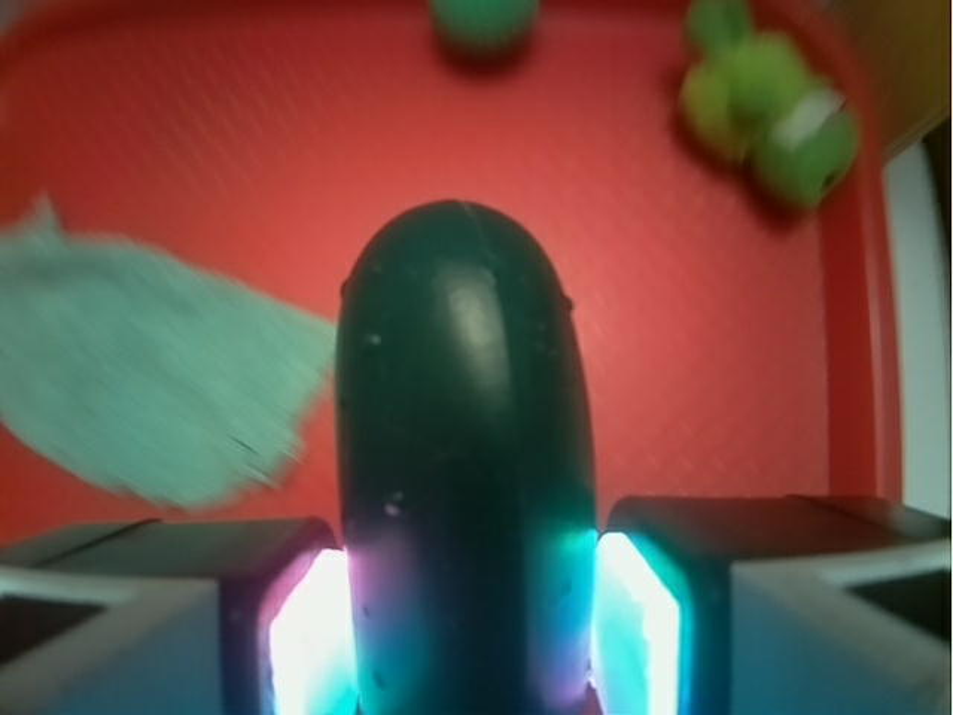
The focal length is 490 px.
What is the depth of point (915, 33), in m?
0.141
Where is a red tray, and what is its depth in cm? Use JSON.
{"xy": [243, 134], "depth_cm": 19.5}
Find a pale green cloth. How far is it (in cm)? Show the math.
Location: (164, 380)
Edge pixels: (89, 482), (182, 264)
Size in the image = √((182 − 89)² + (482 − 264)²) = 237 px
Actual size ≈ 9.1 cm
Distance from the camera = focal length × actual size / size in the image = 490 × 9.1 / 237 = 18.8 cm
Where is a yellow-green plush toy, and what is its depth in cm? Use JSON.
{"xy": [752, 103], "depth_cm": 15.6}
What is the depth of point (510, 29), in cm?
17.4
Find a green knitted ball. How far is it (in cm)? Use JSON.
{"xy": [481, 29], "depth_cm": 17.3}
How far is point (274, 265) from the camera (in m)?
0.189
